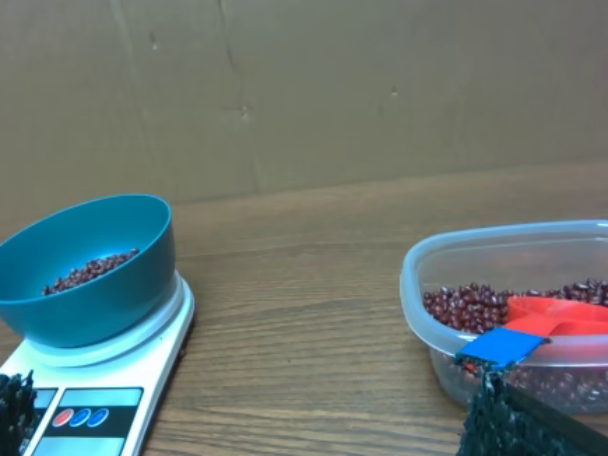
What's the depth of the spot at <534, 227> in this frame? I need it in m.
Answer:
0.331
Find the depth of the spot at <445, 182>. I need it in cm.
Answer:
58.6
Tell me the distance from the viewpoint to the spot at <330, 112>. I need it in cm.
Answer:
58.4
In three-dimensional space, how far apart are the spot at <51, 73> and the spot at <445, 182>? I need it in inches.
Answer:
21.5
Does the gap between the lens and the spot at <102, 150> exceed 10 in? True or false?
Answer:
True.
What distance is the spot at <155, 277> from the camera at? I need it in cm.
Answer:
34.6
